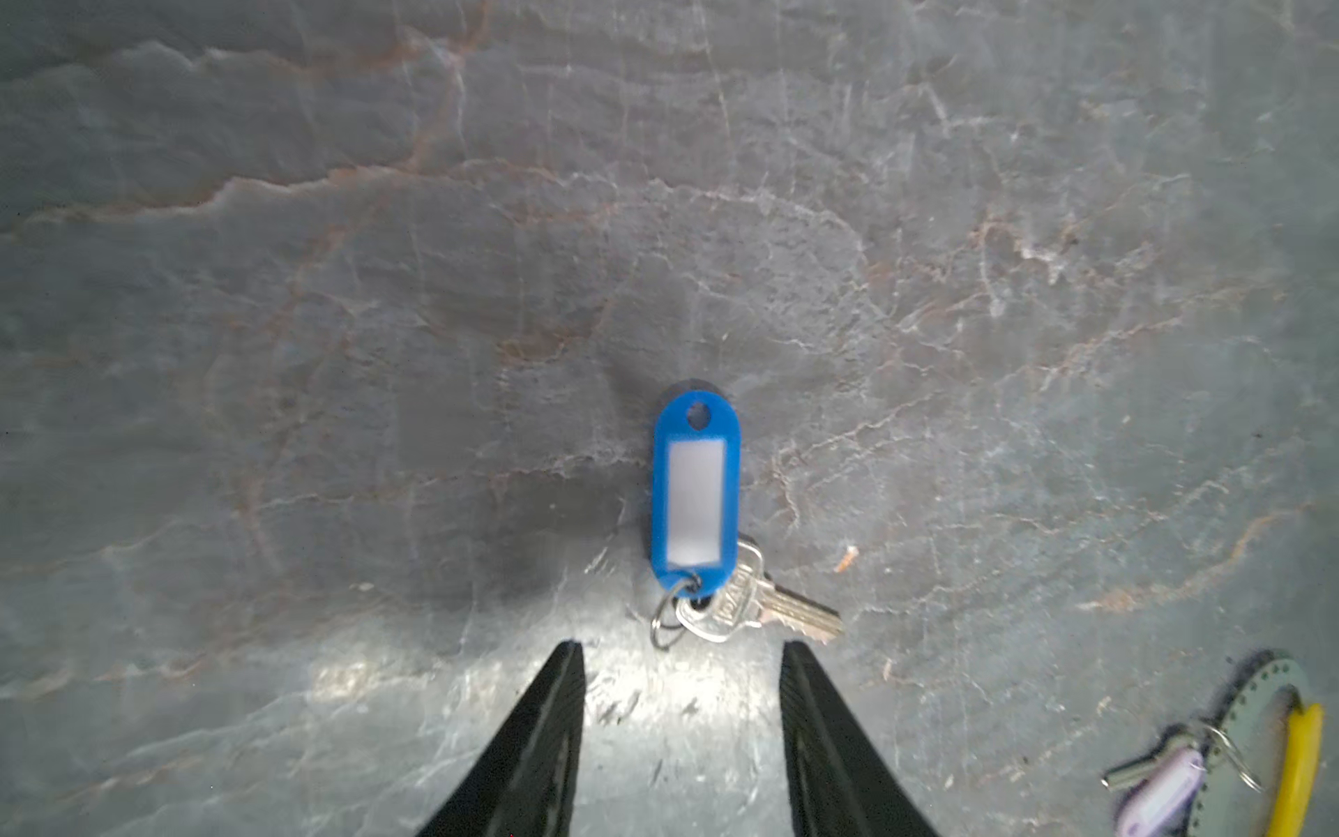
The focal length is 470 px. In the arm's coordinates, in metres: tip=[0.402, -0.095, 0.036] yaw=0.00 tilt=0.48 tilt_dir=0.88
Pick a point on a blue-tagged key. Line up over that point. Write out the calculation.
Blue-tagged key: at (694, 472)
Spot straight below the gripper: (641, 609)
Gap right in the picture ≈ 0.013 m
Gap up in the picture ≈ 0.033 m
Picture right, in the arm's axes = (cos(yaw), sin(yaw)) = (cos(0.00), sin(0.00)) = (1.000, 0.000)
Picture up, in the arm's axes = (-sin(yaw), cos(yaw)) = (0.000, 1.000)
Move = gap right * picture right + gap up * picture up = 0.013 * (1.000, 0.000) + 0.033 * (0.000, 1.000) = (0.013, 0.033) m
Goal = tip + move = (0.402, -0.095) + (0.013, 0.033) = (0.415, -0.062) m
Length of the move = sqrt(0.013^2 + 0.033^2) = 0.035 m
Lined up before moving (within 0.02 m)? 0.035 >= 0.02, so no
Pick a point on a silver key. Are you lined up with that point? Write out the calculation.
Silver key: at (750, 602)
Spot straight below the gripper: (641, 609)
Gap right in the picture ≈ 0.029 m
Gap up in the picture ≈ -0.002 m
Picture right, in the arm's axes = (cos(yaw), sin(yaw)) = (cos(0.00), sin(0.00)) = (1.000, 0.000)
Picture up, in the arm's axes = (-sin(yaw), cos(yaw)) = (0.000, 1.000)
Move = gap right * picture right + gap up * picture up = 0.029 * (1.000, 0.000) + (-0.002) * (0.000, 1.000) = (0.029, -0.002) m
Goal = tip + move = (0.402, -0.095) + (0.029, -0.002) = (0.431, -0.097) m
Length of the move = sqrt(0.029^2 + (-0.002)^2) = 0.029 m
Lined up (within 0.02 m)? 0.029 >= 0.02, so no
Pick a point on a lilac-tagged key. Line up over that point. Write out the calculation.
Lilac-tagged key: at (1155, 803)
Spot straight below the gripper: (641, 609)
Gap right in the picture ≈ 0.220 m
Gap up in the picture ≈ -0.117 m
Picture right, in the arm's axes = (cos(yaw), sin(yaw)) = (cos(0.00), sin(0.00)) = (1.000, 0.000)
Picture up, in the arm's axes = (-sin(yaw), cos(yaw)) = (0.000, 1.000)
Move = gap right * picture right + gap up * picture up = 0.220 * (1.000, 0.000) + (-0.117) * (0.000, 1.000) = (0.220, -0.117) m
Goal = tip + move = (0.402, -0.095) + (0.220, -0.117) = (0.622, -0.212) m
Length of the move = sqrt(0.220^2 + (-0.117)^2) = 0.249 m
Lined up before moving (within 0.02 m)? 0.249 >= 0.02, so no
